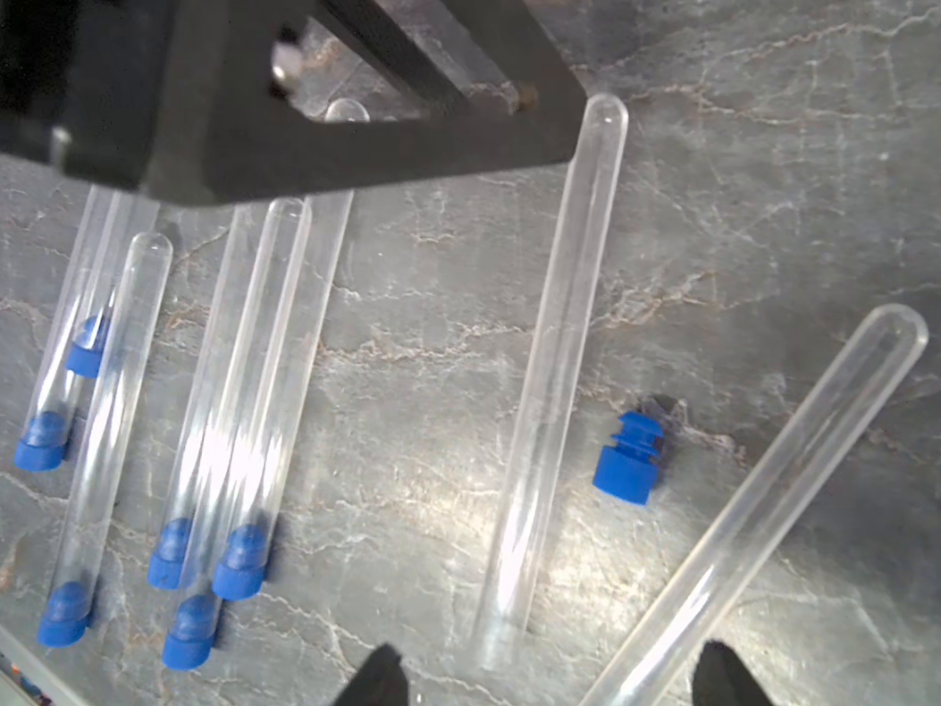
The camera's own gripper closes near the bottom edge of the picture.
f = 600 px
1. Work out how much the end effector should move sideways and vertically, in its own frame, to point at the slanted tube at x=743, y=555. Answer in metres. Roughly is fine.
0.05m right and 0.03m down.
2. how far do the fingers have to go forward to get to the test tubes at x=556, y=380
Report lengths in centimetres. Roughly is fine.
9cm.
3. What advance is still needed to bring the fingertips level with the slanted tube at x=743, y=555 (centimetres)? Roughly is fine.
5cm.
